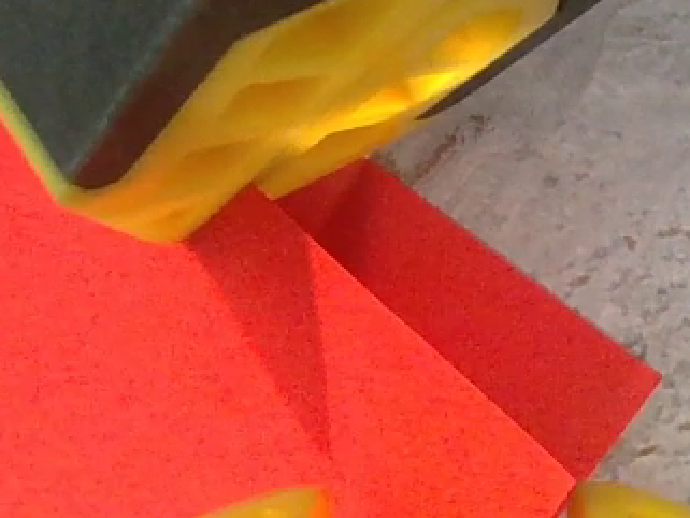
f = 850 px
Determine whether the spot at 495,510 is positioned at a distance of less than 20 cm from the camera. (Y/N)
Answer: Y
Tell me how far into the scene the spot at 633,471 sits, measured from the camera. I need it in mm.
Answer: roughly 121 mm
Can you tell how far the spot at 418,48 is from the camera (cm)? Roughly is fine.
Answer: roughly 8 cm
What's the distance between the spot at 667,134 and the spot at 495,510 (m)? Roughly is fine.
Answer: roughly 0.07 m
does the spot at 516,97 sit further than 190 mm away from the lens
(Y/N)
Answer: N
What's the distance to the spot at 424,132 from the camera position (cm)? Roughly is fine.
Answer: roughly 14 cm
